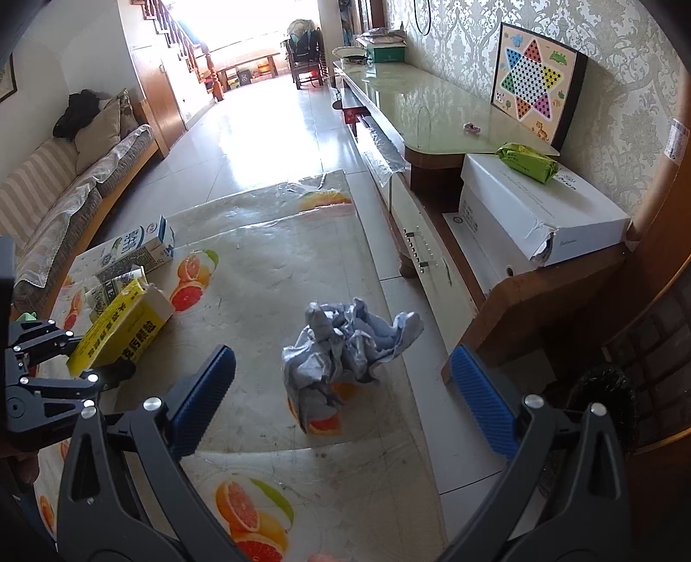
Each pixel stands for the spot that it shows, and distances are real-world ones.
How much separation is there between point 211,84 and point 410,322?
13.576 feet

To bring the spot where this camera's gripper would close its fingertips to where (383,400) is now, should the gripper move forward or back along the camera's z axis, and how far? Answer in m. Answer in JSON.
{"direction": "forward", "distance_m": 0.023}

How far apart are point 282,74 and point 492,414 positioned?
189.95 inches

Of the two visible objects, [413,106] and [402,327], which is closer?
[402,327]

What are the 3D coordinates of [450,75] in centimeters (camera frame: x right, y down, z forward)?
(43.9, -80.2, 80.7)

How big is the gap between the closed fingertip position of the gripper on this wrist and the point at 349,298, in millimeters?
75

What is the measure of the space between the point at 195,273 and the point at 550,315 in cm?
49.5

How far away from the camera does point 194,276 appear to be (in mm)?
239

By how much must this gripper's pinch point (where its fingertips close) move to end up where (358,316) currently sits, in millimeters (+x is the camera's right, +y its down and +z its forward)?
(6, -14, 0)

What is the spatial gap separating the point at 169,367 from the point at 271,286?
0.383 ft

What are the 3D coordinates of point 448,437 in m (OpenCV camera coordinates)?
(0.225, 0.359, 0.459)

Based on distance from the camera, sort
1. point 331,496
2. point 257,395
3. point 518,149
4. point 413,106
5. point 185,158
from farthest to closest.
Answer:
point 185,158
point 413,106
point 518,149
point 257,395
point 331,496

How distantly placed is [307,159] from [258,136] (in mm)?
636

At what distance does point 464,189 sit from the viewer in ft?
1.470

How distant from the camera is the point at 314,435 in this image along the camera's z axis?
0.142 meters

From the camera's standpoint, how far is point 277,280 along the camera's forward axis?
222mm

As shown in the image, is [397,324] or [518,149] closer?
[397,324]

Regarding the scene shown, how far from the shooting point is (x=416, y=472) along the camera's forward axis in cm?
12.0

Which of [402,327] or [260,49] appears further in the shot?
[260,49]

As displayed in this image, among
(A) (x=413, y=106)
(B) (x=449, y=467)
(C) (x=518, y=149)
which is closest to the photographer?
(C) (x=518, y=149)

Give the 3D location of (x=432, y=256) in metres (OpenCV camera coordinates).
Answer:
(0.177, -0.030, 0.512)

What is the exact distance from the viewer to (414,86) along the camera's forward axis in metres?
0.746

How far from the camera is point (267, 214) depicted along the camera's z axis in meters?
0.284

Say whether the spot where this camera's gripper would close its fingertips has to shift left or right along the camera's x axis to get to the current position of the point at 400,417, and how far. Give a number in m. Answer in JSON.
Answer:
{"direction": "right", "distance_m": 0.034}

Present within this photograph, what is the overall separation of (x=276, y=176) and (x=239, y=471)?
1.240m

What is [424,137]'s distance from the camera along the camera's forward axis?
0.466m

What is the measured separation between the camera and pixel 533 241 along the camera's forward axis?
279mm
